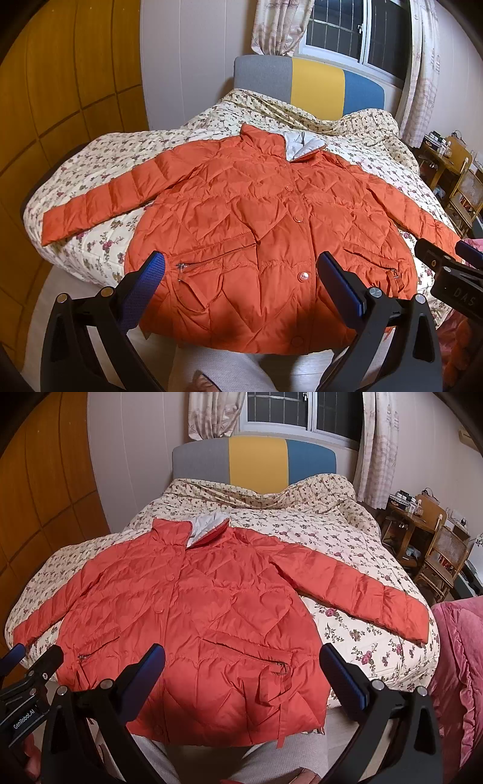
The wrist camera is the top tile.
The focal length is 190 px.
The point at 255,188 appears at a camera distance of 34.6 cm.
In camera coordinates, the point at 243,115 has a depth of 101.7 cm.
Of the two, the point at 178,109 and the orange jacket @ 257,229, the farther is the point at 178,109.
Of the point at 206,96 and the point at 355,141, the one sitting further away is the point at 206,96.
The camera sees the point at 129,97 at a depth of 123.1 cm.
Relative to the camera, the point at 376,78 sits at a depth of 102.9 cm.
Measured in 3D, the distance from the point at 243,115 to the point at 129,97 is 110.7 cm.
